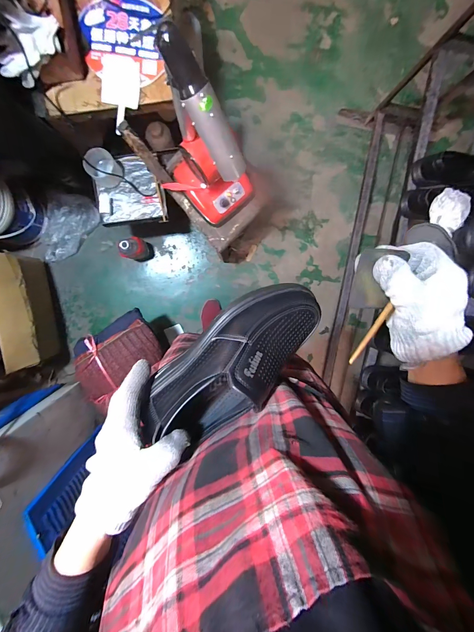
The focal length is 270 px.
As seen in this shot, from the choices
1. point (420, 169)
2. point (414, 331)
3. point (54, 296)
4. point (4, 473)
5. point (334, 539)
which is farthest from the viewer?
point (54, 296)

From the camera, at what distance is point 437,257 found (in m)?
0.248

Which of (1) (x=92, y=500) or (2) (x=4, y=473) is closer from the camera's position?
(1) (x=92, y=500)

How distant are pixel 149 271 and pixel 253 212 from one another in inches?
23.00

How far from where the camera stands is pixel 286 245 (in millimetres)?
1328

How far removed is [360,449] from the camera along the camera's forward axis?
0.263m

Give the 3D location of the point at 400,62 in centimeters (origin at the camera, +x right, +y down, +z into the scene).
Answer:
(81.6, -126.4, 134.4)

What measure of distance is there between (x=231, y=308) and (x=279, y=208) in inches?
43.50

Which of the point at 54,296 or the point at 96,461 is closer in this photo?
the point at 96,461

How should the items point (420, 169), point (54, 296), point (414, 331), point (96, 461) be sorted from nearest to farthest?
point (414, 331) → point (96, 461) → point (420, 169) → point (54, 296)

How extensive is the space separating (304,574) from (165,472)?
0.158 m

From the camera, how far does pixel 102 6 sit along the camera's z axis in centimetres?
69.6

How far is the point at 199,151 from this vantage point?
73.9 centimetres

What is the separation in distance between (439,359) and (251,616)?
245 mm

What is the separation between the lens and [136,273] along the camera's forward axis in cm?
126.6

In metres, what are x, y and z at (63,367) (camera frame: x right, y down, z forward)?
(-0.879, 0.263, 1.364)

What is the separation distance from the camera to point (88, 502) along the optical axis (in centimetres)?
26.8

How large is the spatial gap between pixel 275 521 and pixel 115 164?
3.587 feet

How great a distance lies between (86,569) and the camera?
9.82 inches

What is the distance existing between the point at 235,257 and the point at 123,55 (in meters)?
0.766

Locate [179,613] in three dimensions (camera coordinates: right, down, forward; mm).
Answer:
(-33, 168, 153)

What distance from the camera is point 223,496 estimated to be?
0.683ft

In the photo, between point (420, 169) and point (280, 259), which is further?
point (280, 259)
